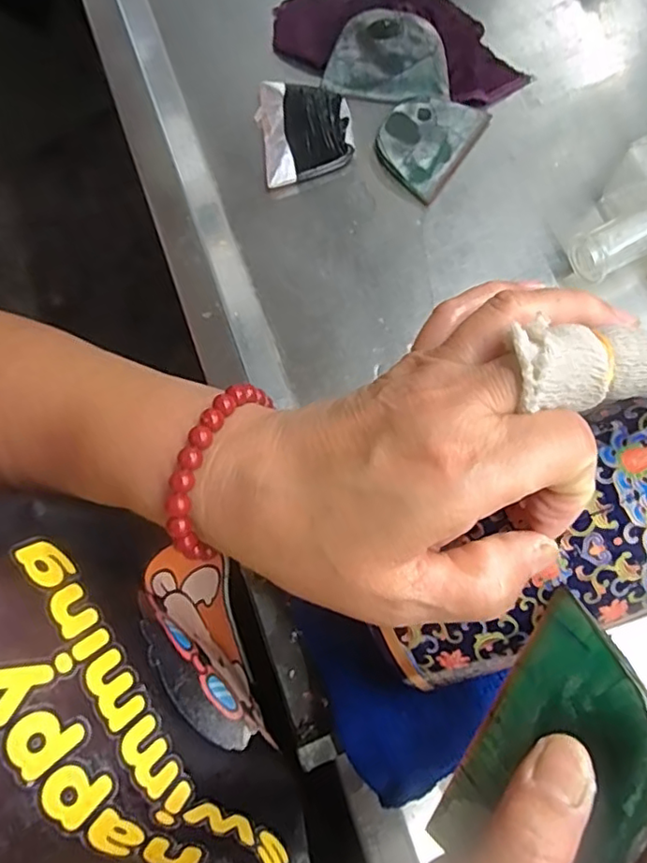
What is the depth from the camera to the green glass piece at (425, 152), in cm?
40.7
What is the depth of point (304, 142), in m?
0.40
